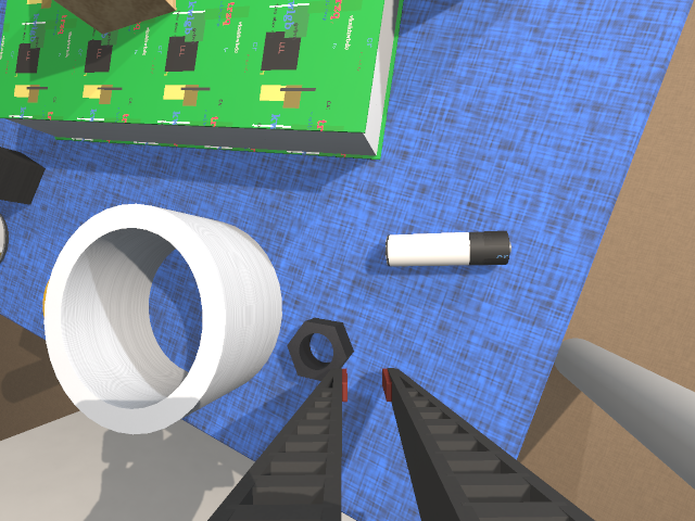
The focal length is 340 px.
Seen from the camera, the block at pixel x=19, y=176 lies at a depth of 0.218 m.
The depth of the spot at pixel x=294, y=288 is 0.177 m.
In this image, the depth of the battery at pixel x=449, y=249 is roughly 0.143 m.
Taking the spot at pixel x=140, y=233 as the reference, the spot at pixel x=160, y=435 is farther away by 0.419 m.
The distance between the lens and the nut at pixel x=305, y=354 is 0.166 m.
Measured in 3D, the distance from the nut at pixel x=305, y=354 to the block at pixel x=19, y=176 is 0.219 m.
